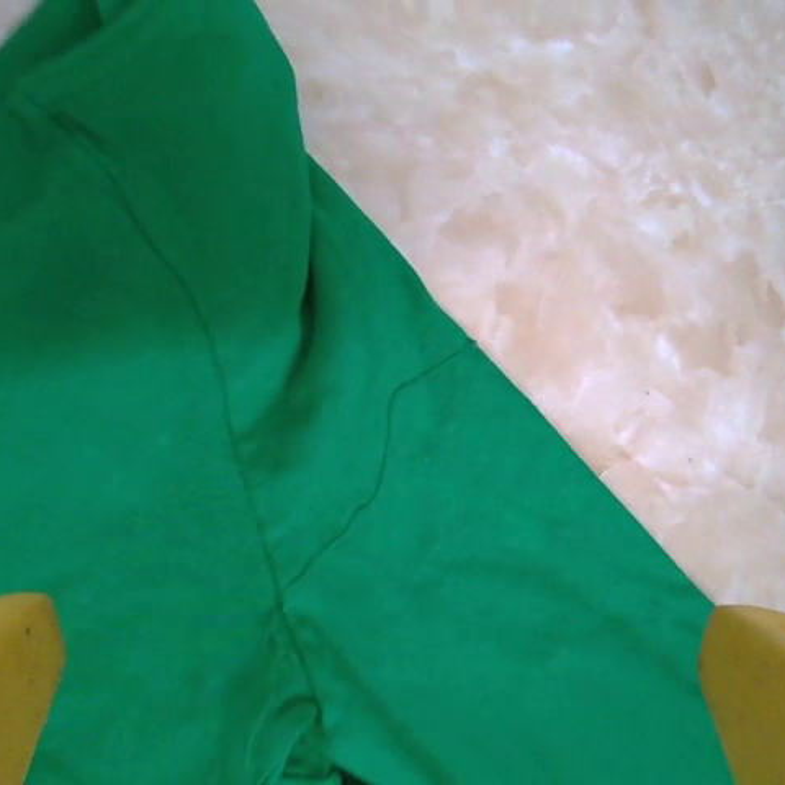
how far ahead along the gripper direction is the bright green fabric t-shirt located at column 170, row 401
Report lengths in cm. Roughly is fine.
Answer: 11 centimeters
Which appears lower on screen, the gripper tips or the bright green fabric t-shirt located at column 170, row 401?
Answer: The gripper tips
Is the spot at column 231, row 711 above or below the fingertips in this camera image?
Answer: Below
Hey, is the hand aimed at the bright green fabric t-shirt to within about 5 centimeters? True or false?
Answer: False
